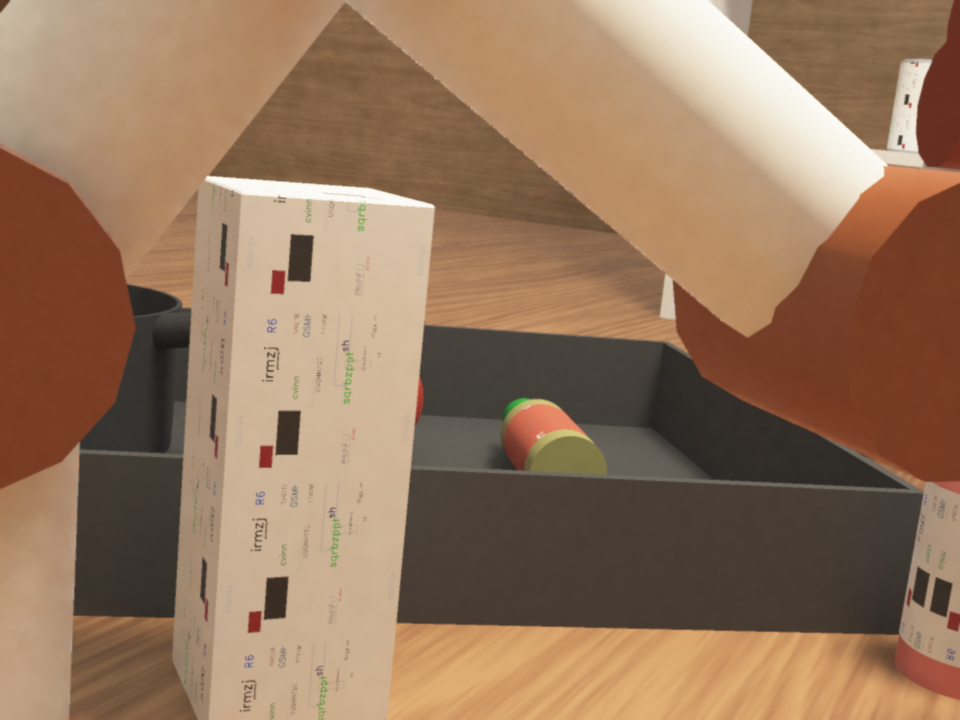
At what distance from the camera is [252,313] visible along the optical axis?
1.345 ft

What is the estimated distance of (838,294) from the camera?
11.93 inches

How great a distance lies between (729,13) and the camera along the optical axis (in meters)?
1.645

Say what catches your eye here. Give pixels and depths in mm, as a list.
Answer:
- bottle (547, 440): 733 mm

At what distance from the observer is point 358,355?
0.429 meters

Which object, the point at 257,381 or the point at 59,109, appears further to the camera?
the point at 257,381

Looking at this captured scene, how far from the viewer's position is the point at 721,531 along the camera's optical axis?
578mm

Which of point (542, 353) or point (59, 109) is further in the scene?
point (542, 353)

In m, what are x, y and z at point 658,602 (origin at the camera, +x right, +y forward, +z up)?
(0.086, 0.580, -0.117)

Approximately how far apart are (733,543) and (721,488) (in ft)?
0.096

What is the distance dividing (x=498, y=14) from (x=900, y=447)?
0.151 meters

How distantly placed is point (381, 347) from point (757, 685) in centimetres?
24.0

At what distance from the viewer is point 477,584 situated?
0.562 meters

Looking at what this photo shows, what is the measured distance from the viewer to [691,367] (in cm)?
90.6

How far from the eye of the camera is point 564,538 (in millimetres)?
565

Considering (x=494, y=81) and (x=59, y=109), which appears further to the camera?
(x=494, y=81)

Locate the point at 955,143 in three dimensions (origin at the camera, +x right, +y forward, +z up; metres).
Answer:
(0.286, 0.720, 0.130)
